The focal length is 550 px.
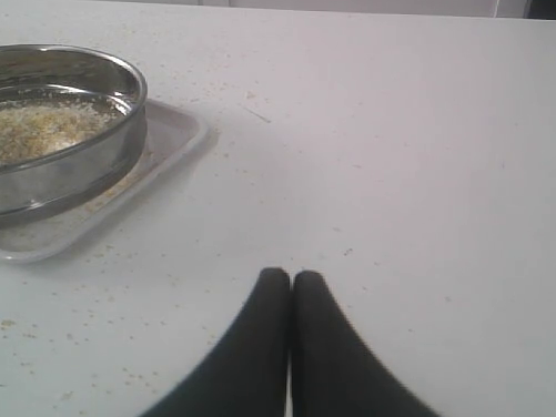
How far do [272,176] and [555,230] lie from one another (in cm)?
20.2

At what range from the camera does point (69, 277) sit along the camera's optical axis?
1.138ft

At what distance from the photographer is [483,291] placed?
1.087 feet

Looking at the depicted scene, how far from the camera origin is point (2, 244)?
1.193 ft

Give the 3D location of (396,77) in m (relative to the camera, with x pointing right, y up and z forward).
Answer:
(0.120, 0.133, 0.543)

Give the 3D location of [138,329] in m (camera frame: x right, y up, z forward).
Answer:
(-0.078, -0.067, 0.316)

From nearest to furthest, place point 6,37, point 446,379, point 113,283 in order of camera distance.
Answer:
point 446,379
point 113,283
point 6,37

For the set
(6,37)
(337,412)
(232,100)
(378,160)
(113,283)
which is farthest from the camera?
(6,37)

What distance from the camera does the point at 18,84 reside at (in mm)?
469

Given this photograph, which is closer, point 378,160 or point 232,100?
point 378,160

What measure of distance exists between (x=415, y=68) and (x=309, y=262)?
0.300m

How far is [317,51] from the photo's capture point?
0.595m

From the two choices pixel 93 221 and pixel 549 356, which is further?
pixel 93 221

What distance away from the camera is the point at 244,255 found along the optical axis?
0.357 m

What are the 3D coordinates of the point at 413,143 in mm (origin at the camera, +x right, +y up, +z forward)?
(113, 54, 451)

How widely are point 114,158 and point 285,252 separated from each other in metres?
0.141

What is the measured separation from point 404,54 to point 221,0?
37.8cm

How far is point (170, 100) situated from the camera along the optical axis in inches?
20.37

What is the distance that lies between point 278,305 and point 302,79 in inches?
18.42

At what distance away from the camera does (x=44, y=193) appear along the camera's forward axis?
1.184 ft

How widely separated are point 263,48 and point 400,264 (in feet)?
1.138

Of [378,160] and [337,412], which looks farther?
[378,160]

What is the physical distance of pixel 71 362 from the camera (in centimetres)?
30.1
